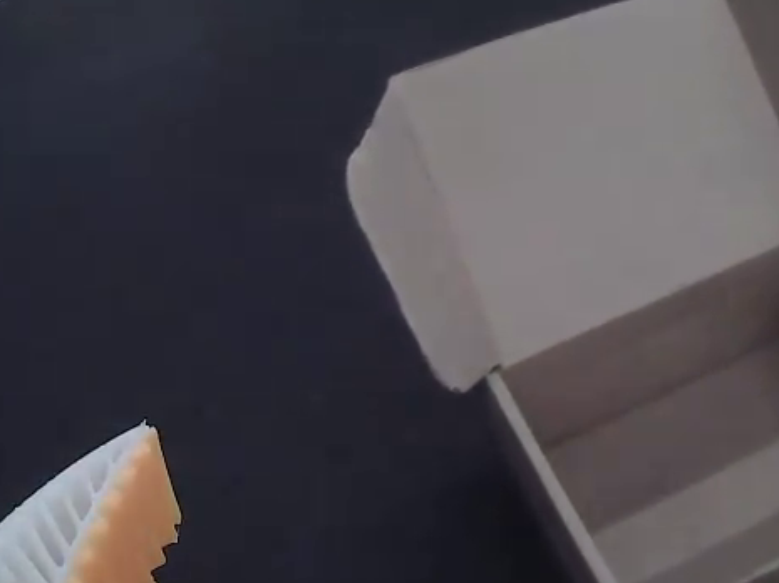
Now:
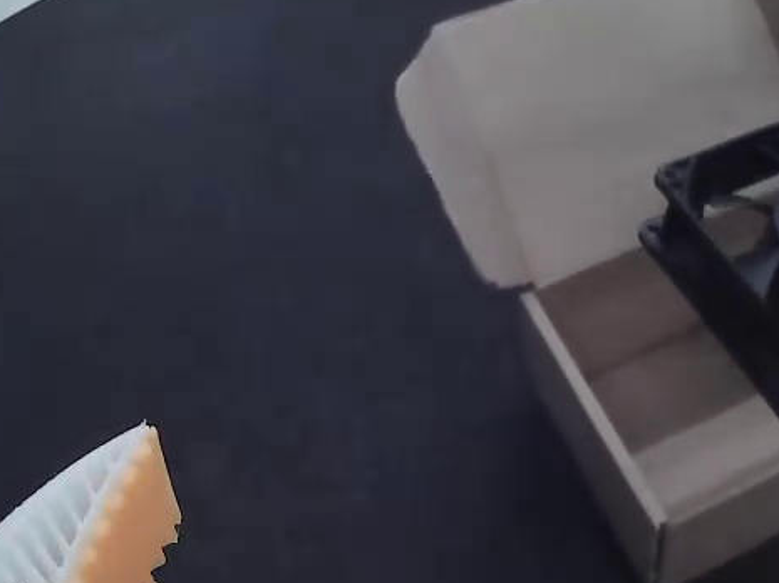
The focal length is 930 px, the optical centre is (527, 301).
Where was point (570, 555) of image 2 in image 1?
out of view
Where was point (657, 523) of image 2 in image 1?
out of view
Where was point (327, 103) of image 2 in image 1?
[283, 129]
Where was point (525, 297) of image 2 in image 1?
[490, 378]
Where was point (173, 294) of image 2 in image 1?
[124, 340]
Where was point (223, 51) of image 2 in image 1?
[177, 68]
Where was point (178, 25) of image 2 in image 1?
[131, 38]
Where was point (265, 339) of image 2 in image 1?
[219, 394]
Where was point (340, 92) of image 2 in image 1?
[297, 118]
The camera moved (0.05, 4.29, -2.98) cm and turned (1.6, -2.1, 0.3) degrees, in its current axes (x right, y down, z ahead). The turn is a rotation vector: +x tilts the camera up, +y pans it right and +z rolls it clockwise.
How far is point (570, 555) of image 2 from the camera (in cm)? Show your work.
Match in image 1: out of view, so can't triangulate
Depth by eye ≈ 42.1 cm
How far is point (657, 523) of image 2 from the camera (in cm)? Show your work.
Match in image 1: out of view, so can't triangulate
Depth by eye ≈ 33.5 cm
